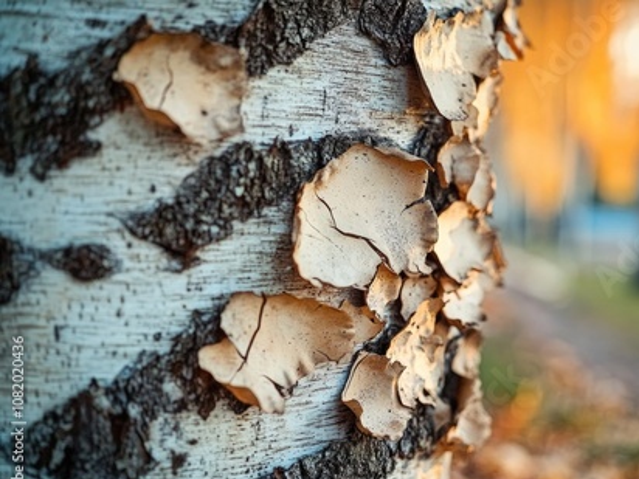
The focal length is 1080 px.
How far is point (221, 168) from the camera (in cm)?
41.7
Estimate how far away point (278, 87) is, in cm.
42.3
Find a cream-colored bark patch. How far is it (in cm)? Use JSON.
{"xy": [275, 346], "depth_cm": 42.0}
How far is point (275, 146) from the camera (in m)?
0.423
